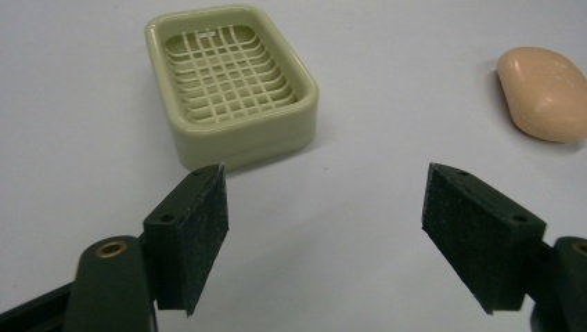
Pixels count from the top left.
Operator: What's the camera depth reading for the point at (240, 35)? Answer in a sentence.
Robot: Relative to the camera, the point at (240, 35) sits at a depth of 0.231 m.
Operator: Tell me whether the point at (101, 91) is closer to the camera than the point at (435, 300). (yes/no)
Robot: no
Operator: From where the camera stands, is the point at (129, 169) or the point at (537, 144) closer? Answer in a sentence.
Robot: Comparing the point at (129, 169) with the point at (537, 144), the nearer to the camera is the point at (129, 169).
